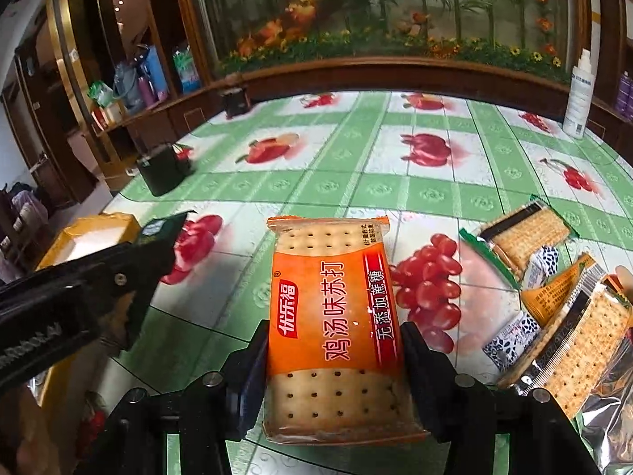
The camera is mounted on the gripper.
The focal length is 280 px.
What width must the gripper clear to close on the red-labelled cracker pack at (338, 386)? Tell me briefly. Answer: In reality, the red-labelled cracker pack at (338, 386) is 0.052m wide.
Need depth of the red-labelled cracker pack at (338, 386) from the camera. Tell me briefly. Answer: The red-labelled cracker pack at (338, 386) has a depth from the camera of 0.092m.
